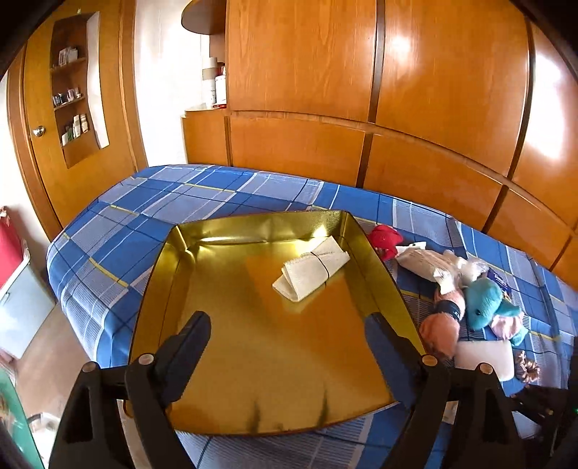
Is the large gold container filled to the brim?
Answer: No, most of its bottom is bare.
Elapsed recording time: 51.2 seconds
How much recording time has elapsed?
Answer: 51.2 seconds
Distance of the white cloth at (310, 269) from the lens (millimetres)?
Answer: 272 mm
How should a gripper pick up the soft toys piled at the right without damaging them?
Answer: Close gently around the body of one toy at a time and lift it slowly.
Tell me the distance from the camera to the gold box at (231, 367). I need it in millimetres.
Answer: 201 mm
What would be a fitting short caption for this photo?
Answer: Gold container beside a pile of soft toys
i need the depth for pixel (378, 237)
I need it in millimetres.
Answer: 302 mm
